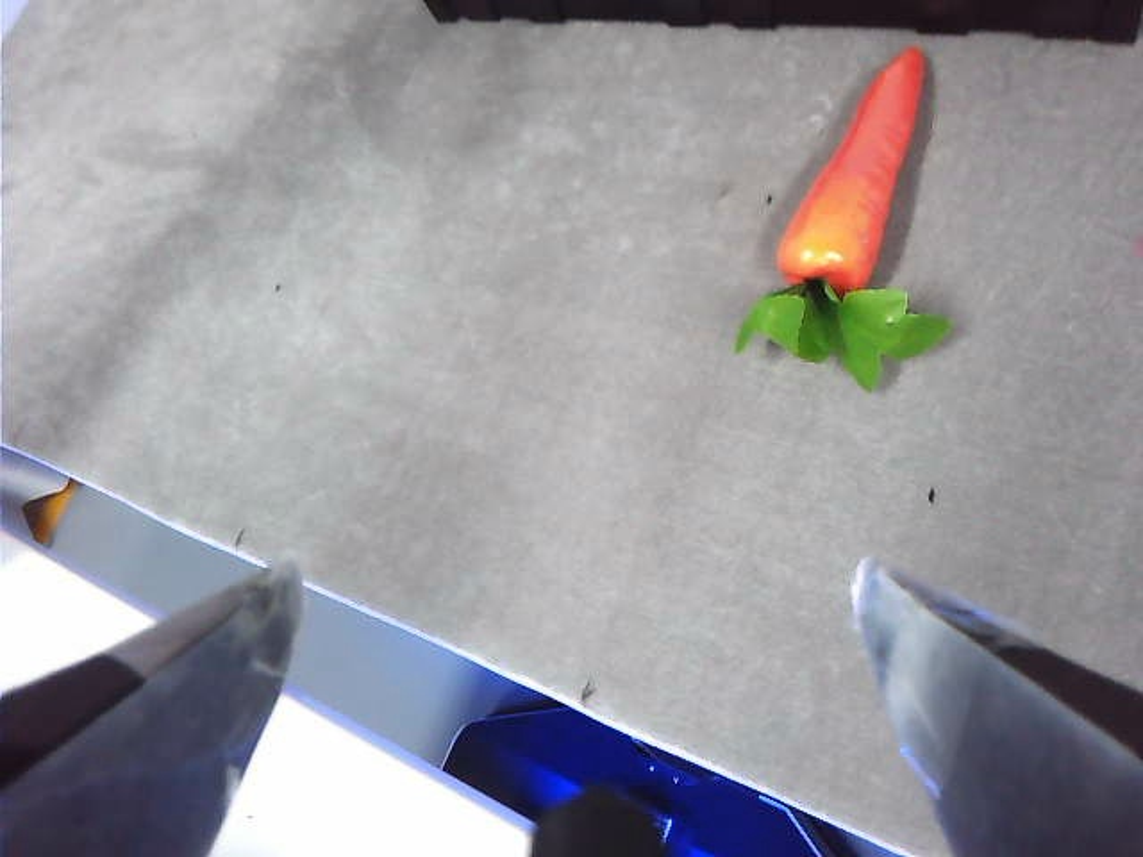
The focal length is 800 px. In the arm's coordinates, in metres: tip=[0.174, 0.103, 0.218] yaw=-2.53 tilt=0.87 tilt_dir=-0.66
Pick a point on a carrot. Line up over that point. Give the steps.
Carrot: at (827, 313)
Spot straight below the gripper: (758, 717)
Offset right in the picture ≈ 0.047 m
Offset up in the picture ≈ 0.156 m
Picture right, in the arm's axes = (cos(yaw), sin(yaw)) = (cos(-2.53), sin(-2.53)) = (-0.819, -0.574)
Picture up, in the arm's axes = (-sin(yaw), cos(yaw)) = (0.574, -0.819)
Move = offset right × picture right + offset up × picture up = 0.047 × (-0.819, -0.574) + 0.156 × (0.574, -0.819) = (0.051, -0.155) m
New position = tip + move = (0.174, 0.103) + (0.051, -0.155) = (0.225, -0.052) m
Length of the move = √(0.051² + (-0.155)²) = 0.163 m
Lined up already (within 0.02 m)? 0.163 ≥ 0.02, so no
